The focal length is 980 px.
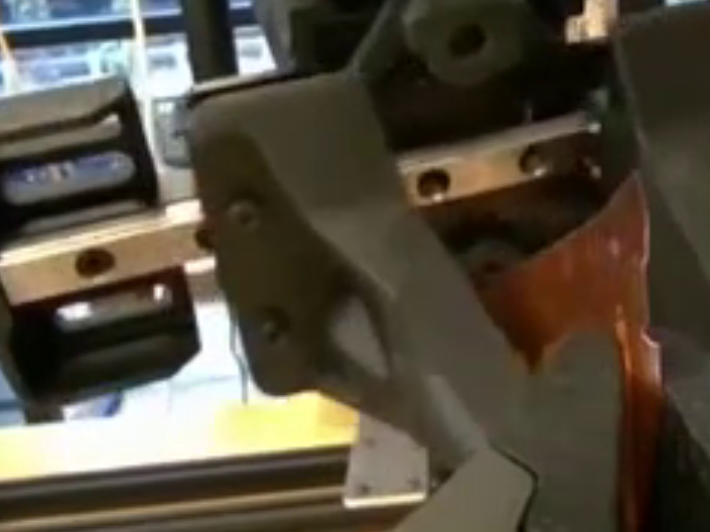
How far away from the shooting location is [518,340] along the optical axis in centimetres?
13.3

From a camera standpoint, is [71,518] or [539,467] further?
[71,518]

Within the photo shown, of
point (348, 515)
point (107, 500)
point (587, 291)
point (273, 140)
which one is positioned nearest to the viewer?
point (587, 291)

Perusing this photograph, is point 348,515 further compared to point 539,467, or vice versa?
point 348,515

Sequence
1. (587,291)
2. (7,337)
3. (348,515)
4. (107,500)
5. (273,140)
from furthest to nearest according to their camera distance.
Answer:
(107,500) > (348,515) > (7,337) > (273,140) > (587,291)

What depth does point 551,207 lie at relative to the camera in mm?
191

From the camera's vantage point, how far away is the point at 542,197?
190 mm

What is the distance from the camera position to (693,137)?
0.497ft

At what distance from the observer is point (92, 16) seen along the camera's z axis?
10.743 feet

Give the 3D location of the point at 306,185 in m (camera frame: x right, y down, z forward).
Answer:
(-0.007, -0.012, 0.153)

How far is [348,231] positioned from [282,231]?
0.051 feet

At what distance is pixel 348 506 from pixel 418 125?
446 mm

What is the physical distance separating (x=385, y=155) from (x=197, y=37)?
87.5 cm

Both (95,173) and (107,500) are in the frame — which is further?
(107,500)

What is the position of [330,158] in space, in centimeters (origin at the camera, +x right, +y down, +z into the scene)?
(-0.3, -1.7, 15.5)

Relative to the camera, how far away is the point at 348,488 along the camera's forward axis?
0.612 meters

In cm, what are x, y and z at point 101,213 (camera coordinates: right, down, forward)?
(-4.4, -1.0, 18.4)

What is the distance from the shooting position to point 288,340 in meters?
0.174

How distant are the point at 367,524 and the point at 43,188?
1.498 ft

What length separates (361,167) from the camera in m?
0.155

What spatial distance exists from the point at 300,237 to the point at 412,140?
0.038m

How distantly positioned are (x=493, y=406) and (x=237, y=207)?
0.056 meters

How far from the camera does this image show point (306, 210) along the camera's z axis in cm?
15.2
